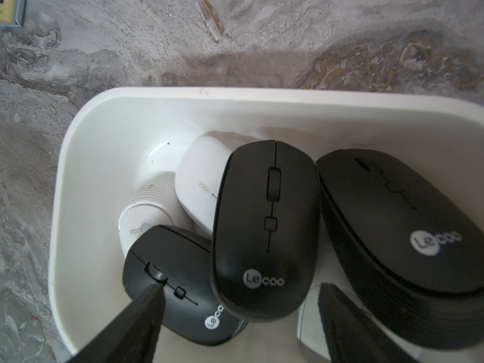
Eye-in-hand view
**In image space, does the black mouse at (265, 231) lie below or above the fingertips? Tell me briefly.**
The black mouse at (265, 231) appears above the fingertips in the image.

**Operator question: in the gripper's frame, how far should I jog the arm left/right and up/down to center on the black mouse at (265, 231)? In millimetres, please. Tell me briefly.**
You'd move 10 millimetres right and 22 millimetres up.

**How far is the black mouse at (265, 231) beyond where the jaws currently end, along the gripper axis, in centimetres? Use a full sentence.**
For the fingertips to be even with the black mouse at (265, 231), the arm must advance 1.6 centimetres.

